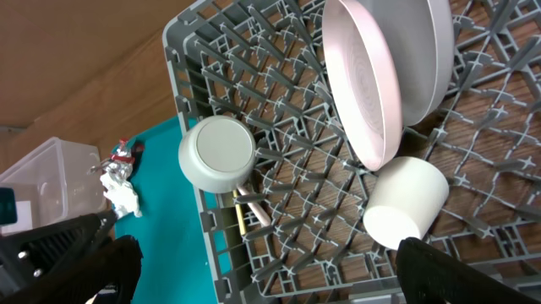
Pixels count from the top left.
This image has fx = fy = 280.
Ignoring sideways offset, the small white cup near column 410, row 193 is ahead of the fingertips along the gripper's axis by 16 cm.
The horizontal and vertical correction to target the pale pink plate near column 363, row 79 is 12 cm right and 1 cm up.
In the gripper's forward direction, the gap from the tips to the pale pink plate measures 27 cm.
For alignment with the small white cup near column 410, row 193, the direction of travel is right.
